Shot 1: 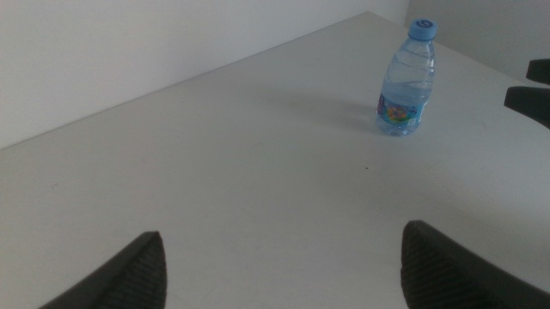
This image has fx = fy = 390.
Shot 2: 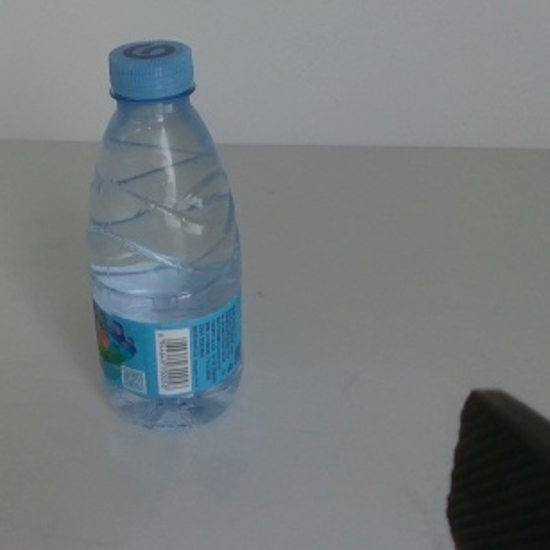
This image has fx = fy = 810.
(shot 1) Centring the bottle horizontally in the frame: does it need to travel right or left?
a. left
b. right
a. left

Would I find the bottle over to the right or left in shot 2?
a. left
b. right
a. left

